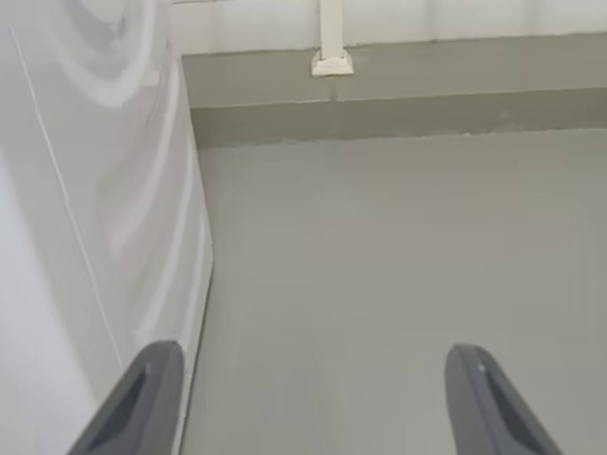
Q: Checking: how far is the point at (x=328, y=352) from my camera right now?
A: 67.3 centimetres
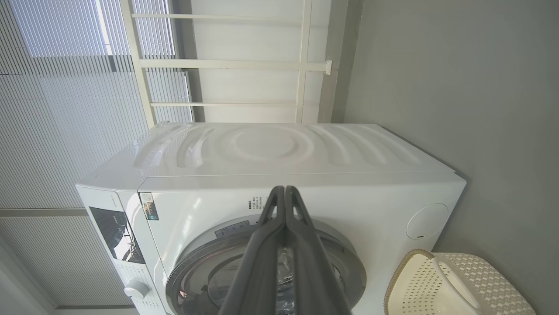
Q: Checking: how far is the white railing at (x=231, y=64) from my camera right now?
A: 103.2 centimetres
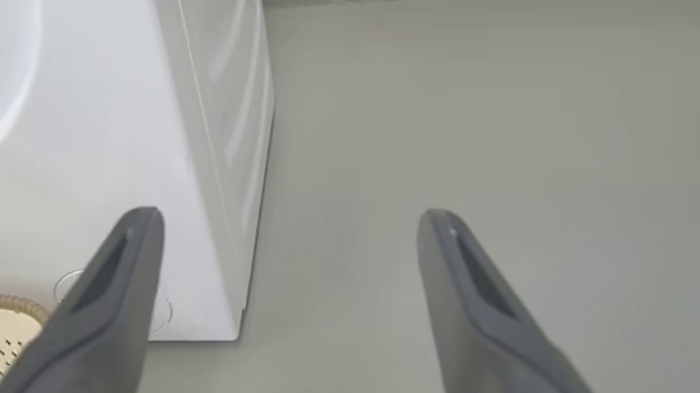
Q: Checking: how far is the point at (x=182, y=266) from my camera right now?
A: 51.9 centimetres
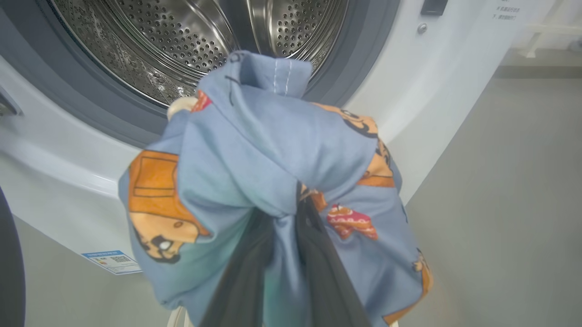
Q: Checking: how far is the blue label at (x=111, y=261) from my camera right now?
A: 37.0 centimetres
